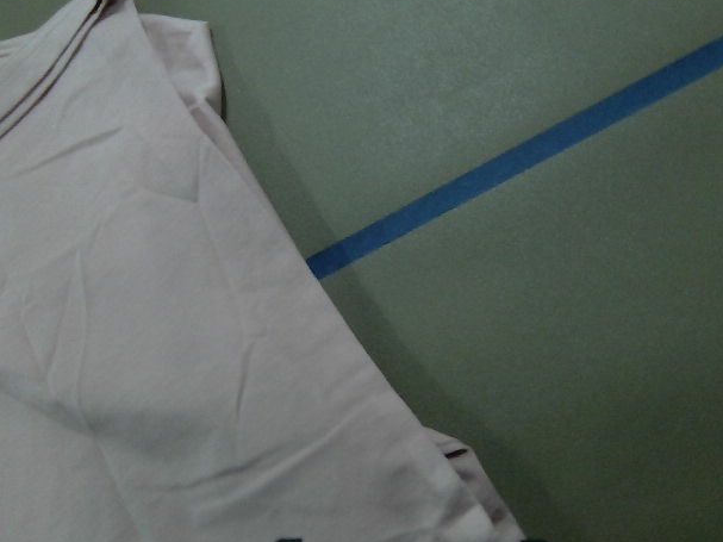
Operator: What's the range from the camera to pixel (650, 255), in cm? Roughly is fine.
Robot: ~18 centimeters.
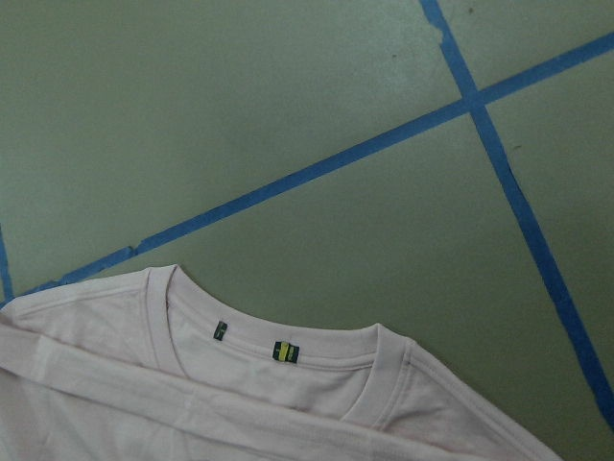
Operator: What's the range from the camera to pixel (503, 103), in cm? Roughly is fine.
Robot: ~27 centimeters.
